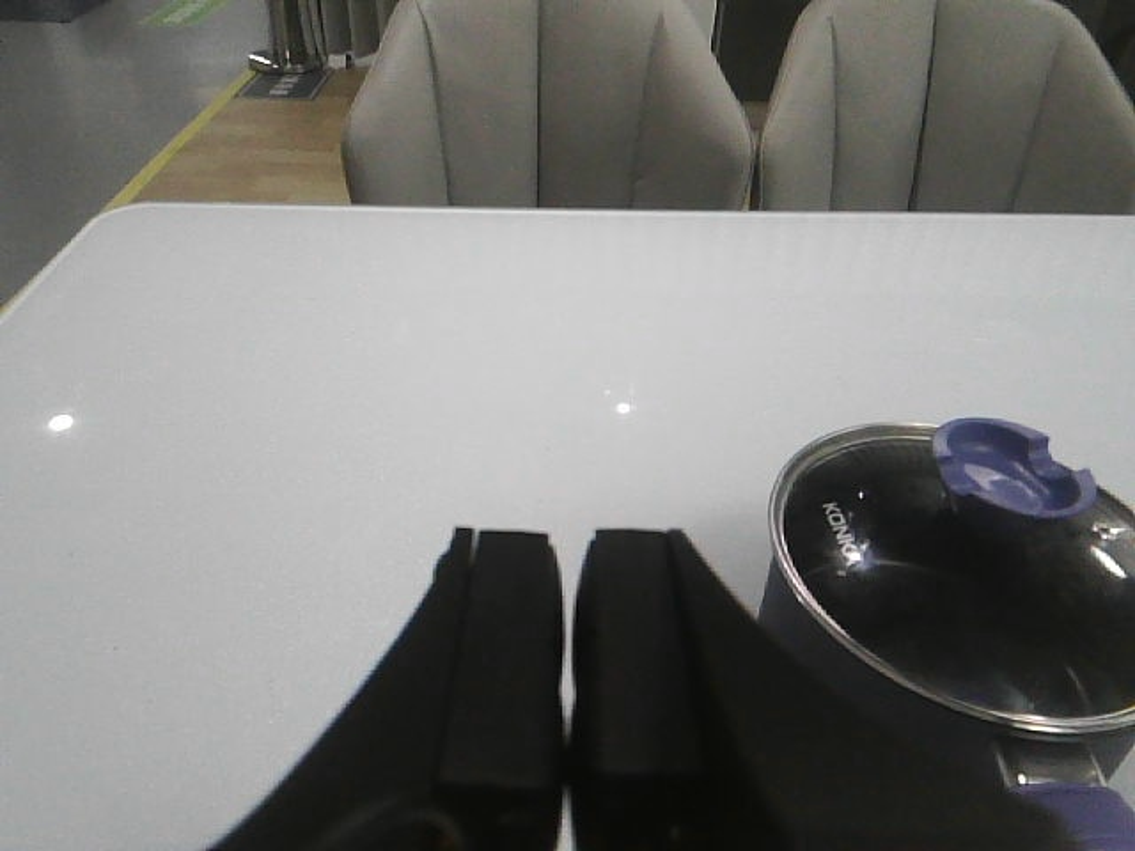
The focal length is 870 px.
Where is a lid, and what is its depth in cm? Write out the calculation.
Pixel: (967, 562)
Edge pixels: (952, 422), (952, 706)
Size in pixels = 706 - 422 = 284 px
Real size: about 11.4 cm
Depth = focal length * real size / size in pixels = 870 * 11.4 / 284 = 34.9 cm
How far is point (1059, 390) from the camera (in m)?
0.64
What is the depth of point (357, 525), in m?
0.50
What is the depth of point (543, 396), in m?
0.61
